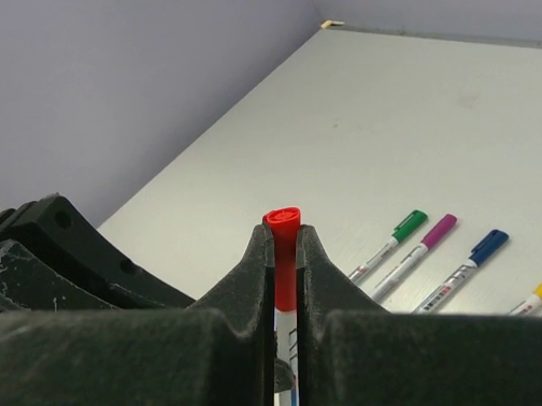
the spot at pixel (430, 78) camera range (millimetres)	573
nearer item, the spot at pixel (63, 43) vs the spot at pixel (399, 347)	spot at pixel (399, 347)
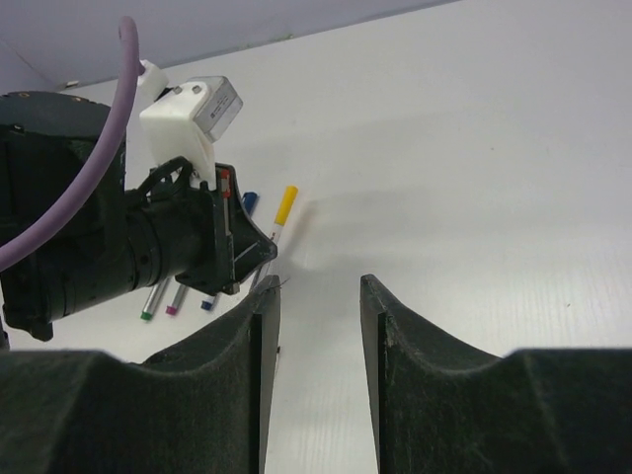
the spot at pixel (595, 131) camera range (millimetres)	352
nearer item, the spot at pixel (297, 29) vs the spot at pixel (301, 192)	spot at pixel (301, 192)
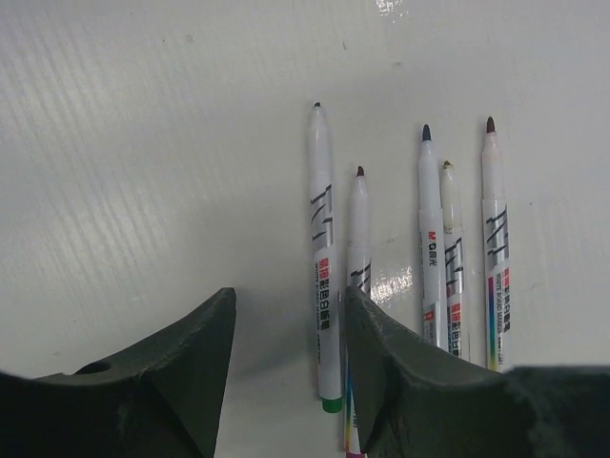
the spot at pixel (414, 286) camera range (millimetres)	167
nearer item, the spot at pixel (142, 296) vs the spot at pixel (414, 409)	spot at pixel (414, 409)
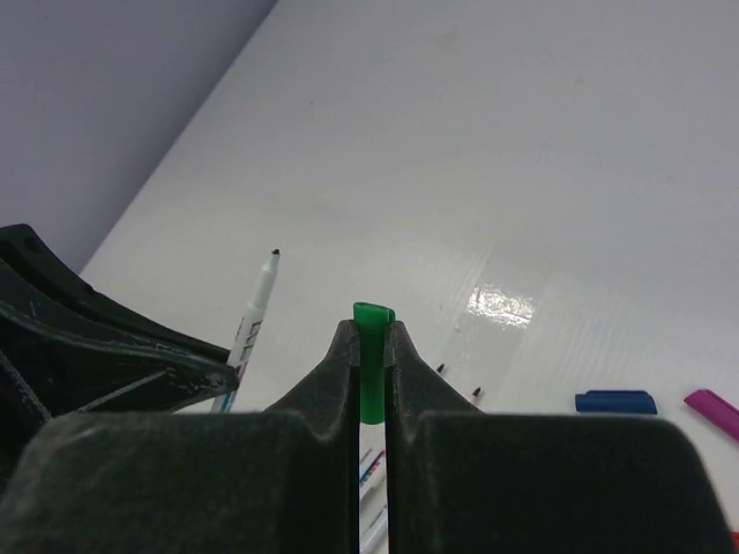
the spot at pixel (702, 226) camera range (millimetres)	287
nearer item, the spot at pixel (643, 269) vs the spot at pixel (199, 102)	spot at pixel (643, 269)
